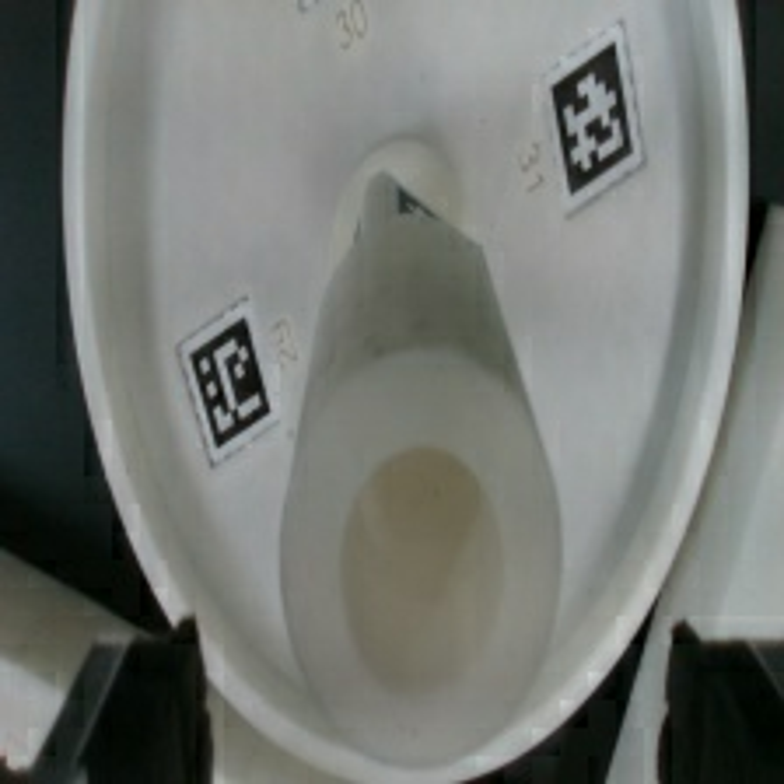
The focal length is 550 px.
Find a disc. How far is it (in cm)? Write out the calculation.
Location: (211, 141)
Opposite edges: (85, 392), (726, 392)
Apparent size = 726 - 85 = 641 px
True size: about 19.7 cm
Distance = focal length * true size / apparent size = 550 * 19.7 / 641 = 16.9 cm
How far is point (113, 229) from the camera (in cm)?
17.1
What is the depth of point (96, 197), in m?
0.169
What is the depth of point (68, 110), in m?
0.166
